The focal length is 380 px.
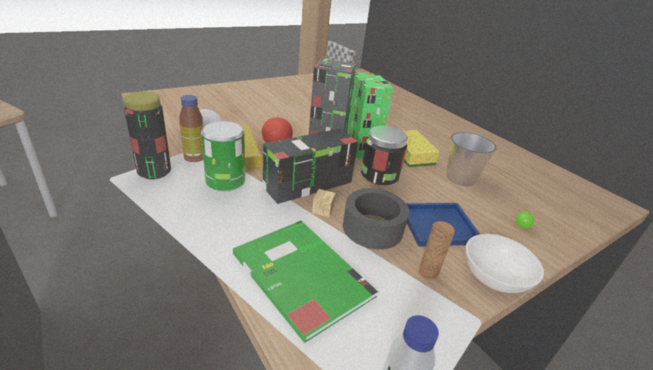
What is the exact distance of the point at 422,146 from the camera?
866mm

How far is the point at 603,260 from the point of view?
89.6cm

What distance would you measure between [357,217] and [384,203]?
8.9cm

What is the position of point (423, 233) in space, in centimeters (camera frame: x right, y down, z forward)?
(16.5, 8.4, 65.7)

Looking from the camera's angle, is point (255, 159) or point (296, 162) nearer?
point (296, 162)

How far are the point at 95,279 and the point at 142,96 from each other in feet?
3.267

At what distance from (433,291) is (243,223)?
31.7cm

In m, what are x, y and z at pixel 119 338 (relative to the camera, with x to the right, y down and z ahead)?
(-0.637, 0.474, 1.183)

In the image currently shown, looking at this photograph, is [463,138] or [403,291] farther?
[463,138]

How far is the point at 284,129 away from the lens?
83.1cm

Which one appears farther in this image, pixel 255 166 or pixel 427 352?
pixel 255 166

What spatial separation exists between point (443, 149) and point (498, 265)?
400mm

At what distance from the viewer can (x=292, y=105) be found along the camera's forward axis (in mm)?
1078

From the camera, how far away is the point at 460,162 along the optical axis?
77.8cm

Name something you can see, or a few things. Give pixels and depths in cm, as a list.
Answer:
- book (304,278): 53.5 cm
- bottle (191,129): 73.9 cm
- box (368,107): 79.6 cm

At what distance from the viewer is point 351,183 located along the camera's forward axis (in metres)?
0.772

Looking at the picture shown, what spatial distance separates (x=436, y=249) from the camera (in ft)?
1.775

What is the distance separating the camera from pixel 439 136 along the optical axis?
1008mm
